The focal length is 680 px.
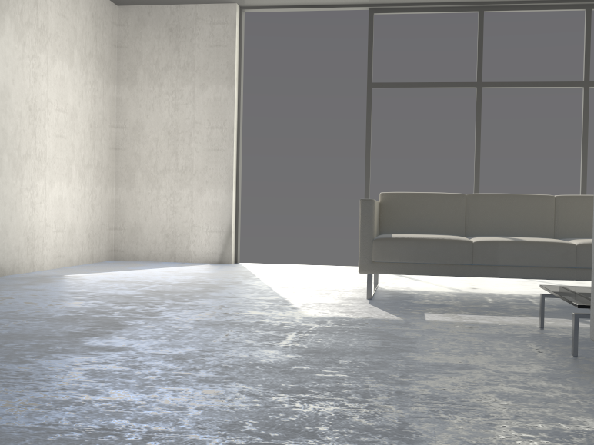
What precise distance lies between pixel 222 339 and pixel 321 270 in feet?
11.1

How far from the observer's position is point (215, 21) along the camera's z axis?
21.6ft

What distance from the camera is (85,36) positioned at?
6104mm

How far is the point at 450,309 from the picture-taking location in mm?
3627

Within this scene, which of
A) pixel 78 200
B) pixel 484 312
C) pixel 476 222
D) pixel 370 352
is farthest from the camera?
pixel 78 200

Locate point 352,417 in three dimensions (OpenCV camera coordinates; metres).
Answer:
(0.13, 0.47, 1.65)

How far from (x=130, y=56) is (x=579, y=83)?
14.0ft

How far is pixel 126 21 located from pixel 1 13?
1.95 m

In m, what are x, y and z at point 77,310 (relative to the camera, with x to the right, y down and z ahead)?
(-1.07, 0.43, 3.36)

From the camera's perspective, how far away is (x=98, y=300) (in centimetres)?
375

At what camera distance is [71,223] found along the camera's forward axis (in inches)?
234

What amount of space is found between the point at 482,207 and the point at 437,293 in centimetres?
65

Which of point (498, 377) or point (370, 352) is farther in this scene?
point (370, 352)

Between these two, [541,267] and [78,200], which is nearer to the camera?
[541,267]

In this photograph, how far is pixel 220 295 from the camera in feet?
13.3

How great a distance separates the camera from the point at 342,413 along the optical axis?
5.50 feet

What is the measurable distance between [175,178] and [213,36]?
142 cm

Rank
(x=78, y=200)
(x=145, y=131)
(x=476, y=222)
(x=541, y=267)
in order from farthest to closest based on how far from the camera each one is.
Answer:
(x=145, y=131)
(x=78, y=200)
(x=476, y=222)
(x=541, y=267)

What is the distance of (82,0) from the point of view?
6.05 metres

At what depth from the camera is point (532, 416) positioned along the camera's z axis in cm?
168

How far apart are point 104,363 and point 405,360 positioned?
3.26 ft

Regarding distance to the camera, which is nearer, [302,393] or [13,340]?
[302,393]

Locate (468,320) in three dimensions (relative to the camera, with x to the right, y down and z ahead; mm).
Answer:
(827, 470, 3255)
